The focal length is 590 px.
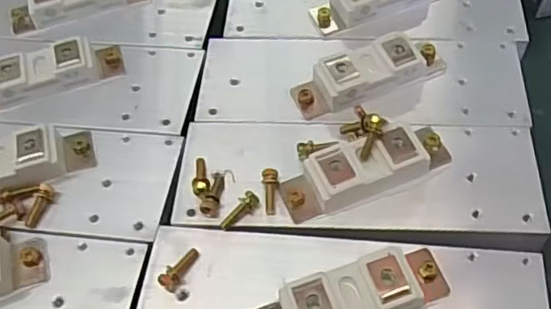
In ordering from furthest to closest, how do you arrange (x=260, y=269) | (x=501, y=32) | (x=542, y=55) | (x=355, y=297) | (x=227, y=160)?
(x=542, y=55) > (x=501, y=32) > (x=227, y=160) > (x=260, y=269) > (x=355, y=297)

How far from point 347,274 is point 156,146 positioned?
0.13 meters

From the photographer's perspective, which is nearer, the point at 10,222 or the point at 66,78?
the point at 10,222

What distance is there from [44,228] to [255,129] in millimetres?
122

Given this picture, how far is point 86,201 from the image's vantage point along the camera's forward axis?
12.44 inches

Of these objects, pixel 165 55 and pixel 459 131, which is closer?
pixel 459 131

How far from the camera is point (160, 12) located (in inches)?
15.52

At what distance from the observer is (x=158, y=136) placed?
0.34 metres

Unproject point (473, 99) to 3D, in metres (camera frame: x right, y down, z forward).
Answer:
(0.113, -0.031, 0.337)

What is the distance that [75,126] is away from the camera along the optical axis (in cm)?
33.8

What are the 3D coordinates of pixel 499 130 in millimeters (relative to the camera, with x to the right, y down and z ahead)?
(123, -13, 322)

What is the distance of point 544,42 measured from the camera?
0.41 metres

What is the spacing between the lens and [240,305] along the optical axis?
0.28 metres

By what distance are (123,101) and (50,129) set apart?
0.04 metres

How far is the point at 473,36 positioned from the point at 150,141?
205 millimetres

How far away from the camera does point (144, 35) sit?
0.38 meters

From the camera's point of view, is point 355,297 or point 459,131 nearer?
point 355,297

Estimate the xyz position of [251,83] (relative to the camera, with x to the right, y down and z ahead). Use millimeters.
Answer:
(-14, -42, 353)

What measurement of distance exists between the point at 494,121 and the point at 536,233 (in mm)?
70

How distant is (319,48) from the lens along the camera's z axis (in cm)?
36.5

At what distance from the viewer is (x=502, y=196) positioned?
0.30 meters

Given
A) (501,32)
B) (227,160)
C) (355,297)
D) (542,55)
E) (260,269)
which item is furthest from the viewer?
(542,55)

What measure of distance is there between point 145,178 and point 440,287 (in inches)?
6.35
